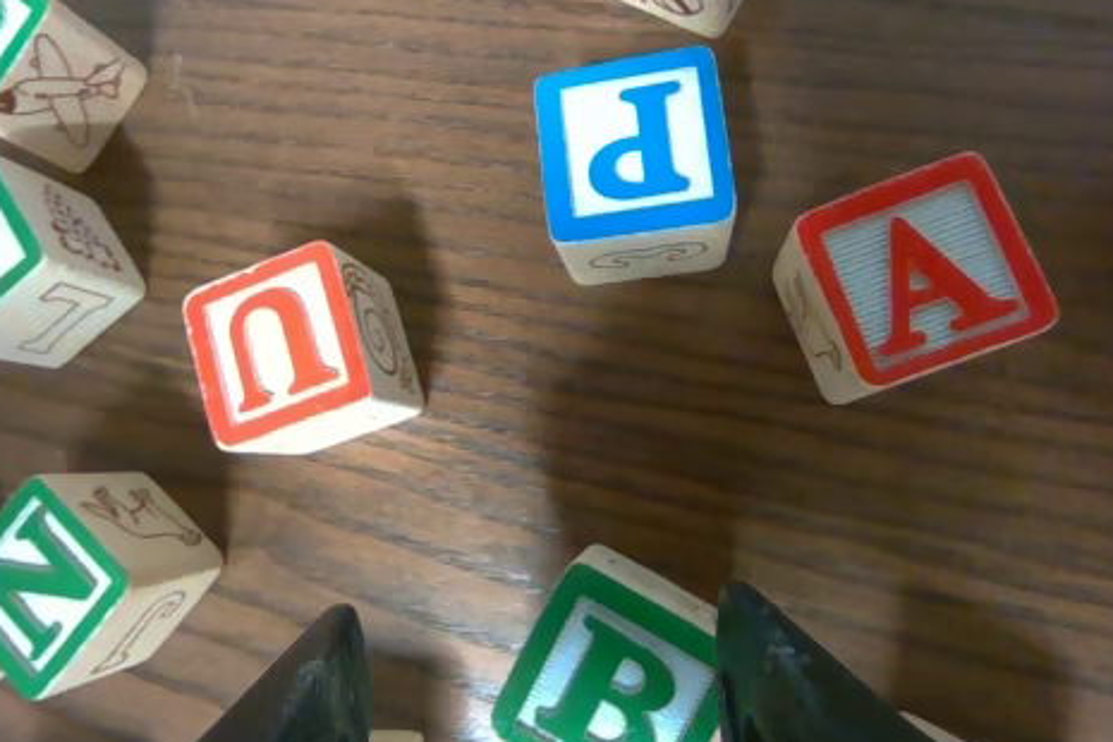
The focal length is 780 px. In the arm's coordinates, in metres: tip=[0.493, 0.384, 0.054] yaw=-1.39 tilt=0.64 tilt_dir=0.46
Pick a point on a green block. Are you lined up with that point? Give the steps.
Green block: pixel (609, 697)
Spot straight below the gripper: (550, 636)
Gap right in the picture ≈ 0.009 m
Gap up in the picture ≈ -0.009 m
Picture right, in the arm's axes = (cos(yaw), sin(yaw)) = (cos(-1.39), sin(-1.39)) = (0.180, -0.984)
Picture up, in the arm's axes = (-sin(yaw), cos(yaw)) = (0.984, 0.180)
Move = gap right × picture right + gap up × picture up = 0.009 × (0.180, -0.984) + (-0.009) × (0.984, 0.180) = (-0.007, -0.010) m
Target = tip + move = (0.493, 0.384) + (-0.007, -0.010) = (0.486, 0.374) m
Distance to move = √((-0.007)² + (-0.010)²) = 0.012 m
Lined up (within 0.02 m)? 0.012 < 0.02, so yes
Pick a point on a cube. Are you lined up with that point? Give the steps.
Cube: pixel (640, 199)
Spot straight below the gripper: (550, 636)
Gap right in the picture ≈ 0.015 m
Gap up in the picture ≈ 0.067 m
Picture right, in the arm's axes = (cos(yaw), sin(yaw)) = (cos(-1.39), sin(-1.39)) = (0.180, -0.984)
Picture up, in the arm's axes = (-sin(yaw), cos(yaw)) = (0.984, 0.180)
Move = gap right × picture right + gap up × picture up = 0.015 × (0.180, -0.984) + 0.067 × (0.984, 0.180) = (0.069, -0.003) m
Target = tip + move = (0.493, 0.384) + (0.069, -0.003) = (0.562, 0.381) m
Distance to move = √(0.069² + (-0.003)²) = 0.069 m
Lined up (within 0.02 m)? 0.069 ≥ 0.02, so no
